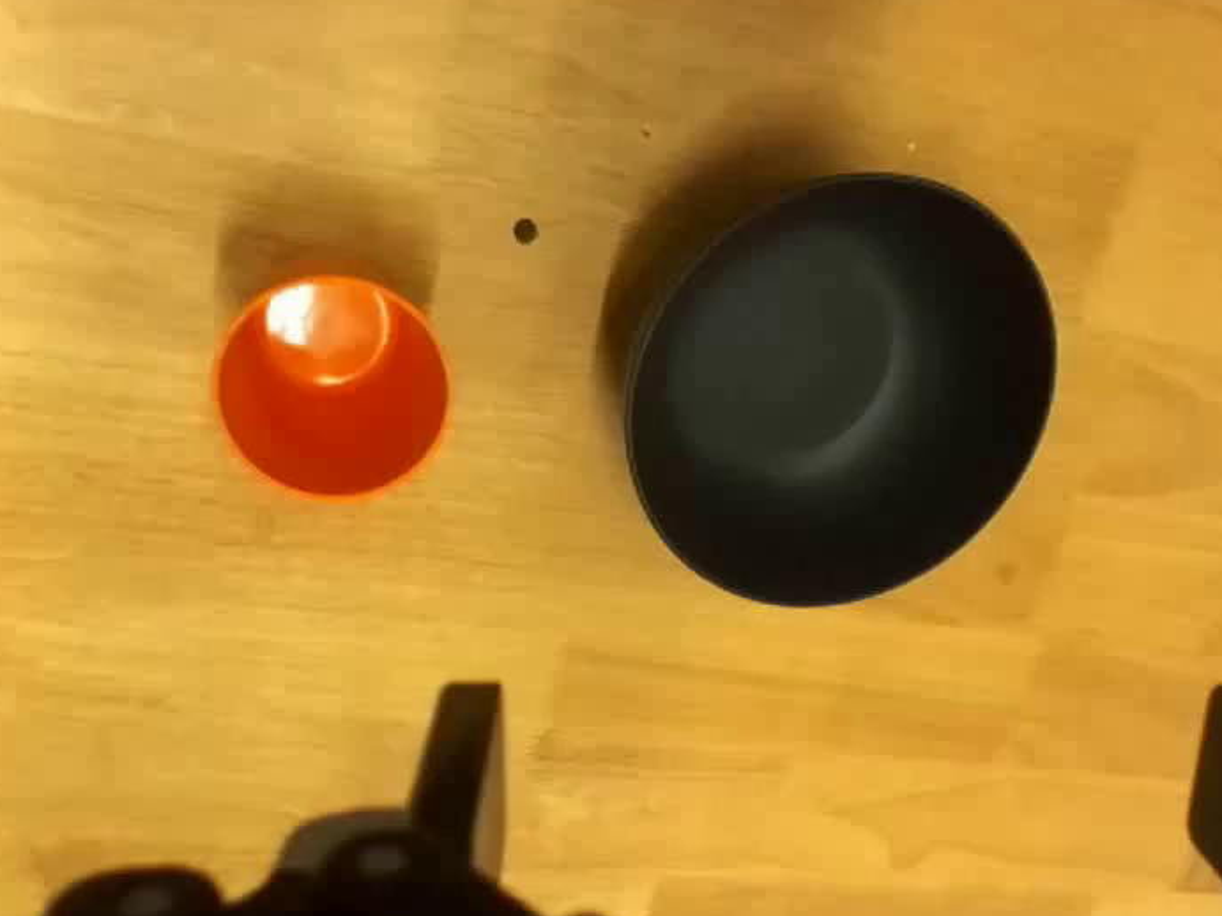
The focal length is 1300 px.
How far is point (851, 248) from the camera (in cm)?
52.5
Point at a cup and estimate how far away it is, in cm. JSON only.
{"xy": [331, 384], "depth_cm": 50.5}
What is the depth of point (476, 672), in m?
0.586
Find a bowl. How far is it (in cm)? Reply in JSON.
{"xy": [842, 389], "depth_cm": 55.9}
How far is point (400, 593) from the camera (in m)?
0.559
